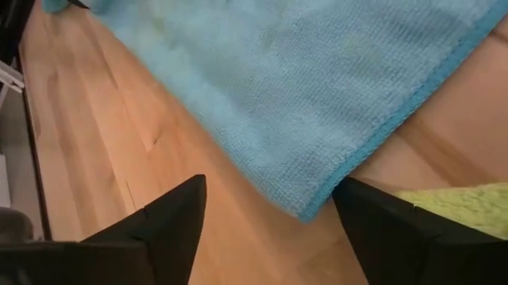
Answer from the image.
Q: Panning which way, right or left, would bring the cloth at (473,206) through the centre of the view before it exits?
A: right
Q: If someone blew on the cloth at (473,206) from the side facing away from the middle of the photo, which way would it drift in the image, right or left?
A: left
